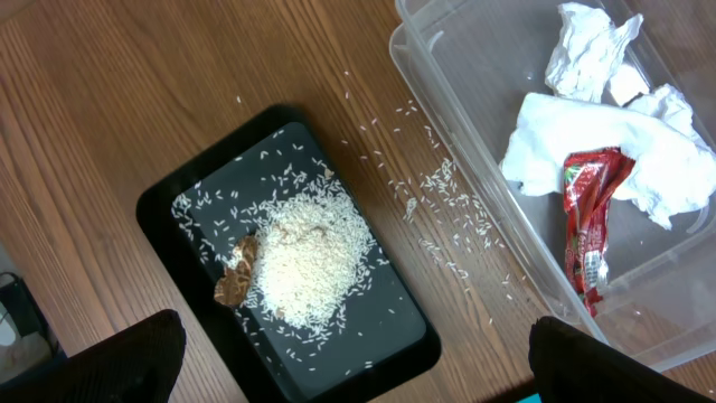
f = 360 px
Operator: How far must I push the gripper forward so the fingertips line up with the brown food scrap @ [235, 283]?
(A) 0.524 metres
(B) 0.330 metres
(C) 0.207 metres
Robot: (C) 0.207 metres
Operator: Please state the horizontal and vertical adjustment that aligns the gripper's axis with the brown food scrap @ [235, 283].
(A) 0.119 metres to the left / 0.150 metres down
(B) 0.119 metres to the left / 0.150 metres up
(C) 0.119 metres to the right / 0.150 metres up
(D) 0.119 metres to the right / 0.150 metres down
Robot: (A) 0.119 metres to the left / 0.150 metres down
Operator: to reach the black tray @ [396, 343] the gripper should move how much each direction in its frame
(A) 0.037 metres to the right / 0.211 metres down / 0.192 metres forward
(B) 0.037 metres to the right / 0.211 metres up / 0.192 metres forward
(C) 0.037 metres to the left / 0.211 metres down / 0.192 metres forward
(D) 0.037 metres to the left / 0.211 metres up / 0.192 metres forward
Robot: (A) 0.037 metres to the right / 0.211 metres down / 0.192 metres forward
